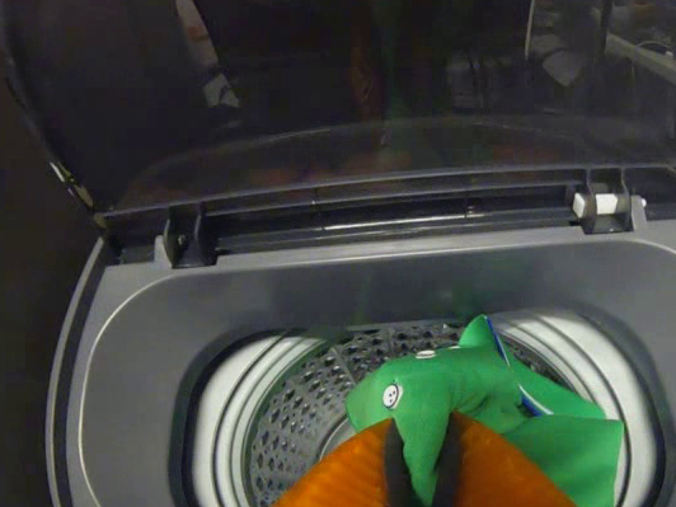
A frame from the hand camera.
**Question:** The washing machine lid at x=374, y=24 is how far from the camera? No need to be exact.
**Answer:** 0.15 m

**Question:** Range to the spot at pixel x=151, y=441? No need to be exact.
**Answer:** 0.21 m

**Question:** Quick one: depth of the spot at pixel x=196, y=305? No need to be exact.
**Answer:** 0.24 m

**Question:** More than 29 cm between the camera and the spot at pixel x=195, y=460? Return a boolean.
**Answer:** False

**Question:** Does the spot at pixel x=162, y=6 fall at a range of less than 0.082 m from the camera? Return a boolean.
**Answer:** False

